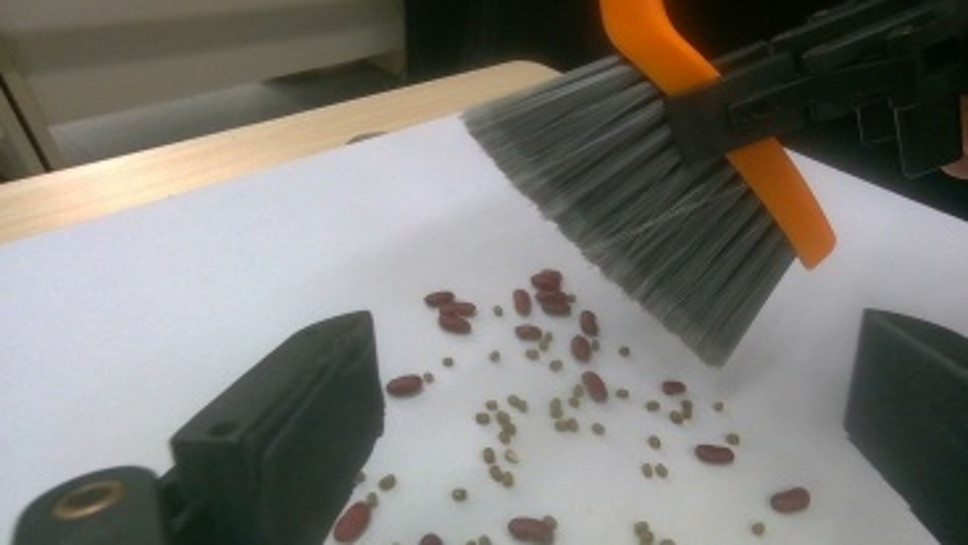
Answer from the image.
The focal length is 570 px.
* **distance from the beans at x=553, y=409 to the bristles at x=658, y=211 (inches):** 4
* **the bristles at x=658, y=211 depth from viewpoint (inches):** 8
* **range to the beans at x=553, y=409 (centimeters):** 24
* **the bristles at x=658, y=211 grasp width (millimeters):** 49
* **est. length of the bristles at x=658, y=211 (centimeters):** 12
